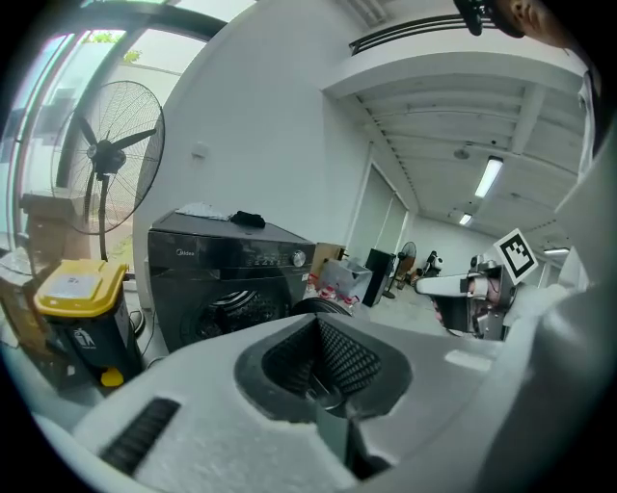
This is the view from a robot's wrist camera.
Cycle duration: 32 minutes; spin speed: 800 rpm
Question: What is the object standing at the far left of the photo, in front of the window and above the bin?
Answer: It is a large black pedestal fan.

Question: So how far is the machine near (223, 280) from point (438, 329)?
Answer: 3.44 m

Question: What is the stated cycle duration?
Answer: The stated cycle duration is 32 minutes.

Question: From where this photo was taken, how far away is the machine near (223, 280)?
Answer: 0.40 m

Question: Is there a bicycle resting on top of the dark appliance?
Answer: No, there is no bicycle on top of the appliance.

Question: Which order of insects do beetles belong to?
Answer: Coleoptera

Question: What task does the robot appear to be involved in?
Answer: The robot appears to be engaged in a laundry task at a front-loading washing machine.

